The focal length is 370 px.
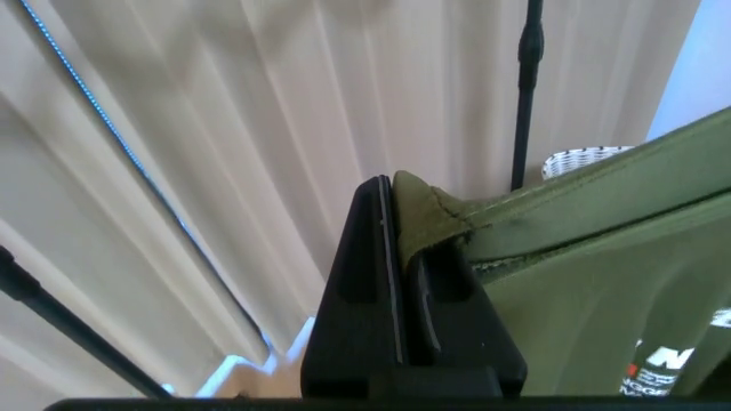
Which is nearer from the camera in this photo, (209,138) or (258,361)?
(209,138)

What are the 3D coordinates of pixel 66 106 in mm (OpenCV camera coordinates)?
(-426, -137, 539)

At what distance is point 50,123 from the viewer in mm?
572

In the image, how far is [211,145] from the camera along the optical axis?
70.1 cm

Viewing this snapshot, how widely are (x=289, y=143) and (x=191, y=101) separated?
0.202 m

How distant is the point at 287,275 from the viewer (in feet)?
3.167

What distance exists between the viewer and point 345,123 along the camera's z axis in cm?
73.4

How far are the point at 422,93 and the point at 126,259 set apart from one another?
706 millimetres

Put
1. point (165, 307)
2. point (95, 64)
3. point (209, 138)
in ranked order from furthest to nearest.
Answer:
point (165, 307) > point (209, 138) > point (95, 64)

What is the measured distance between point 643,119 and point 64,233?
1.516m

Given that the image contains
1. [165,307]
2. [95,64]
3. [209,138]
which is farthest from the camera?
[165,307]

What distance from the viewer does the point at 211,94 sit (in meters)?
0.621

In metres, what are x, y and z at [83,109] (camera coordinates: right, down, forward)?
(-0.401, -0.134, 0.539)

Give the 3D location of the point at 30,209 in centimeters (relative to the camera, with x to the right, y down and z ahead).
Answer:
(-54.0, 1.4, 60.7)

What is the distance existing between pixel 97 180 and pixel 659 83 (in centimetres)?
142.3

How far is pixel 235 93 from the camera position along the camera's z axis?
62.5 cm

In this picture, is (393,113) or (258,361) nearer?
(393,113)

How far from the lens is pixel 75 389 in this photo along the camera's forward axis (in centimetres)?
89.7

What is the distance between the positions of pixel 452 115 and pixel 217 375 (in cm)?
96.1

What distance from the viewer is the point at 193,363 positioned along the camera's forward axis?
3.259ft

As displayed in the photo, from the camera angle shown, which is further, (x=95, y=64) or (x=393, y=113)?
(x=393, y=113)

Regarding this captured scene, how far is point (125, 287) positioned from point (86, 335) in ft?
1.114

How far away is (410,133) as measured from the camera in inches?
33.45
